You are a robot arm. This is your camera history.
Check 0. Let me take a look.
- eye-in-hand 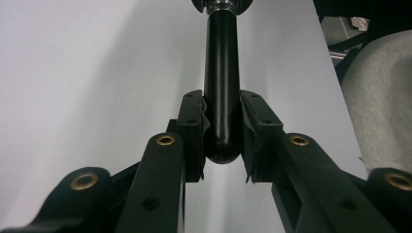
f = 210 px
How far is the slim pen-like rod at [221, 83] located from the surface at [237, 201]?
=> 3.1 in
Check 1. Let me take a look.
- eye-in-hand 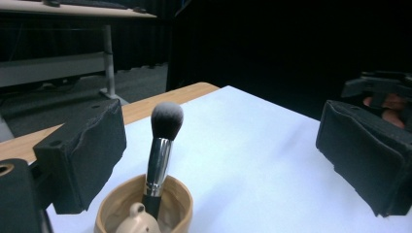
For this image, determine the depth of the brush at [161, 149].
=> 7.5 in
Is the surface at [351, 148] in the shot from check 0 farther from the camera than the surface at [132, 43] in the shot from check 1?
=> no
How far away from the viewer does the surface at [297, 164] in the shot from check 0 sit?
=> 2.5 in
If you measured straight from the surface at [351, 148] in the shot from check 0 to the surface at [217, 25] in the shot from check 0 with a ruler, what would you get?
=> 5.4 in
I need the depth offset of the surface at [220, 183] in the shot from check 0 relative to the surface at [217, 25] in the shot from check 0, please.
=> 1.3 in
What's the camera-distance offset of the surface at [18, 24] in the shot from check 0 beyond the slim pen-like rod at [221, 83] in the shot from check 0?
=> 5.0 in
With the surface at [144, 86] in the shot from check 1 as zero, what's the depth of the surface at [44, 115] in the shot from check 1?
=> -27.4 in
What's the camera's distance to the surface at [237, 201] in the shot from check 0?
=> 5.3 in
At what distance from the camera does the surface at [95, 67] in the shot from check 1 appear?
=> 65.3 in
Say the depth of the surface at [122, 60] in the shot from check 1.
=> 90.0 in
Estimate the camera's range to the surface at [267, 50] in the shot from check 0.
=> 8.8 in
